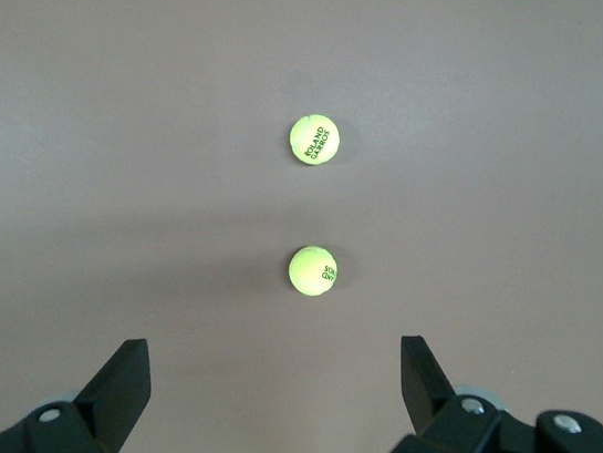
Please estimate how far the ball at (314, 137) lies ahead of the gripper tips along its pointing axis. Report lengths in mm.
417 millimeters forward.
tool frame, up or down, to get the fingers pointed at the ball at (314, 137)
Shift up.
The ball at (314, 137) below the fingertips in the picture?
No.
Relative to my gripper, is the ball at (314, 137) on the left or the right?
That's right.
